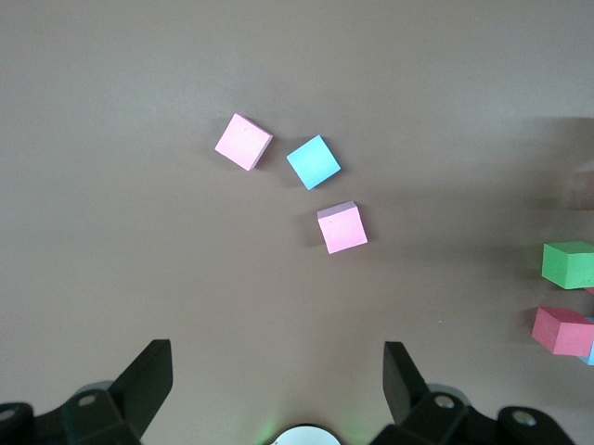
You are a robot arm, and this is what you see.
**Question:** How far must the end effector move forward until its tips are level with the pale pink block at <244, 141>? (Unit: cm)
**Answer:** Approximately 38.5 cm.

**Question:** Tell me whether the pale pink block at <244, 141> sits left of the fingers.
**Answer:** Yes.

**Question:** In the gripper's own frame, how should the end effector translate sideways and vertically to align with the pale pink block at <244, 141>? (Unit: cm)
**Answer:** Left by 7.3 cm / up by 15.6 cm.

